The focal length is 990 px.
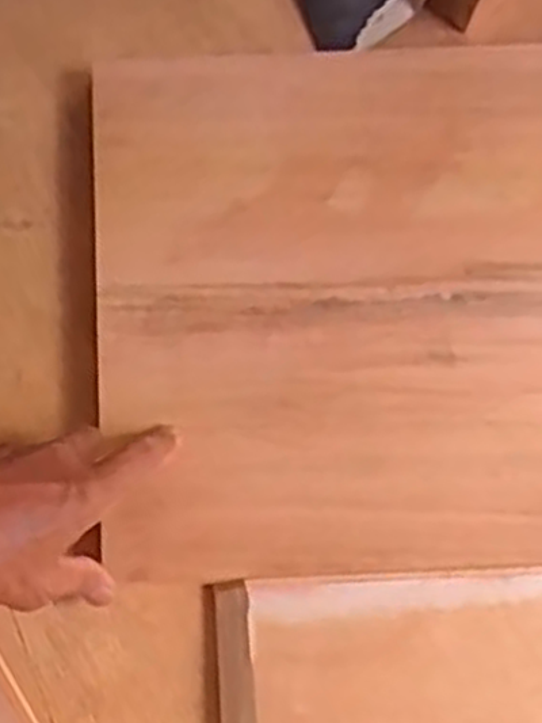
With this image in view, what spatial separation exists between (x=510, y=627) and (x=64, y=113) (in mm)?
432

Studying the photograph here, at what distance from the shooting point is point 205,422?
580mm

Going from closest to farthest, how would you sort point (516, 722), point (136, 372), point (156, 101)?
point (516, 722) → point (136, 372) → point (156, 101)

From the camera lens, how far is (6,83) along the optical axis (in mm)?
687

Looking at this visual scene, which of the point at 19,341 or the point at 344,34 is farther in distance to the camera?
the point at 344,34

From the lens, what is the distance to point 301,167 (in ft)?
2.14

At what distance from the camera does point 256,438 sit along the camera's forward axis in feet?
1.90

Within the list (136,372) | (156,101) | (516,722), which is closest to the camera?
(516,722)

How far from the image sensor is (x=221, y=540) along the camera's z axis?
561mm

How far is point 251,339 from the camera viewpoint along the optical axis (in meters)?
0.61

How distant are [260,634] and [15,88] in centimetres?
40.1

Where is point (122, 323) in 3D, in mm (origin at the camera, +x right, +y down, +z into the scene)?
(-91, -22, 608)

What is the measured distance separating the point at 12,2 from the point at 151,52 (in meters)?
0.11

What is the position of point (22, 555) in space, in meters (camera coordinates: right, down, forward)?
(-0.119, 0.092, 0.459)

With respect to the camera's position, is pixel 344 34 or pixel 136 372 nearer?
pixel 136 372

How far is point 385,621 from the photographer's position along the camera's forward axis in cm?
54.9

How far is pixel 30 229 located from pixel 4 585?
269 millimetres

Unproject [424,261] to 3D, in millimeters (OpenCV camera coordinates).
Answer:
(93, -59, 634)

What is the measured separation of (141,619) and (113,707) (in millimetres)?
52

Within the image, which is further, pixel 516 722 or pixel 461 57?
pixel 461 57

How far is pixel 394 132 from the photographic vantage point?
2.175ft

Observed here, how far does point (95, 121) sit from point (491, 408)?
12.21 inches

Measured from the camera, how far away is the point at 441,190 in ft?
2.14
